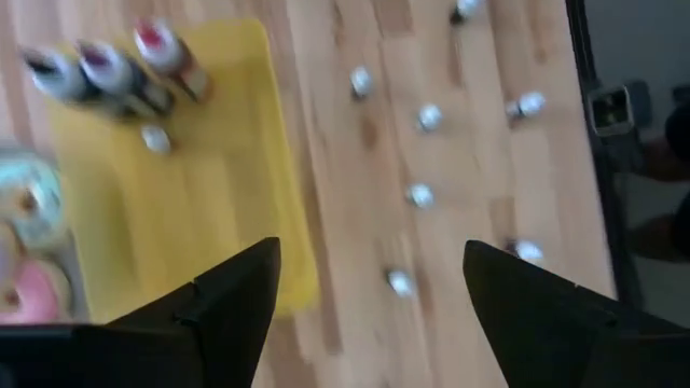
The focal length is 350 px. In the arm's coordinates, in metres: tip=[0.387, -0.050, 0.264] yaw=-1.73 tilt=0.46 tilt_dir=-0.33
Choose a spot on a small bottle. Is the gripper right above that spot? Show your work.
Small bottle: at (166, 54)
Going straight down, the gripper lands at: (339, 241)
Error right in the image ≈ -0.135 m
Error up in the image ≈ 0.143 m
Image right, in the arm's axes = (cos(yaw), sin(yaw)) = (cos(-1.73), sin(-1.73)) = (-0.159, -0.987)
Image up, in the arm's axes = (-sin(yaw), cos(yaw)) = (0.987, -0.159)
Move = error right × image right + error up × image up = -0.135 × (-0.159, -0.987) + 0.143 × (0.987, -0.159) = (0.163, 0.111) m
New position = tip + move = (0.387, -0.050) + (0.163, 0.111) = (0.550, 0.061) m
Distance to move = √(0.163² + 0.111²) = 0.197 m
Lined up (within 0.02 m)? 0.197 ≥ 0.02, so no
